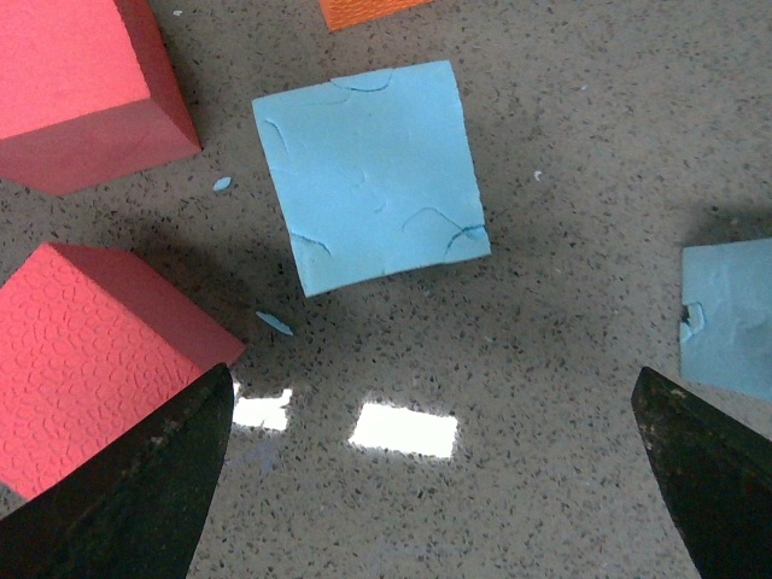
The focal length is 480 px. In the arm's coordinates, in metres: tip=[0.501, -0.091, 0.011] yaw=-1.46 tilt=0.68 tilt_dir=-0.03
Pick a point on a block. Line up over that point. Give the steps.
Block: at (103, 340)
Spot straight below the gripper: (377, 376)
Error right in the picture ~ -0.084 m
Error up in the picture ~ 0.009 m
Picture right, in the arm's axes = (cos(yaw), sin(yaw)) = (cos(-1.46), sin(-1.46)) = (0.111, -0.994)
Picture up, in the arm's axes = (-sin(yaw), cos(yaw)) = (0.994, 0.111)
Move = error right * picture right + error up * picture up = -0.084 * (0.111, -0.994) + 0.009 * (0.994, 0.111) = (0.000, 0.084) m
Target = tip + move = (0.501, -0.091) + (0.000, 0.084) = (0.501, -0.007) m
Length of the move = sqrt(0.000**2 + 0.084**2) = 0.084 m
Lined up before moving (within 0.02 m)? 0.084 >= 0.02, so no
